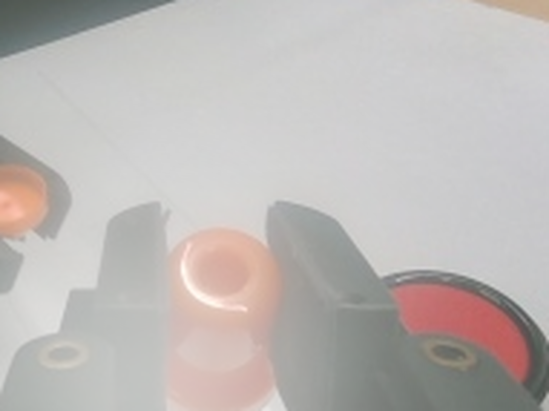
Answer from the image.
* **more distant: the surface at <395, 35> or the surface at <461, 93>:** the surface at <395, 35>
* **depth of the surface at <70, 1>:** 57.2 cm
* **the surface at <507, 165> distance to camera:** 32.8 cm
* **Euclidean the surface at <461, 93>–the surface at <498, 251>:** 13.7 cm
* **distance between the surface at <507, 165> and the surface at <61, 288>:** 22.1 cm
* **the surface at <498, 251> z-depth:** 27.9 cm
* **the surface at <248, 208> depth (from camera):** 30.8 cm
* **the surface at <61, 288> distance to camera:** 26.7 cm
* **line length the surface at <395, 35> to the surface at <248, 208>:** 20.9 cm
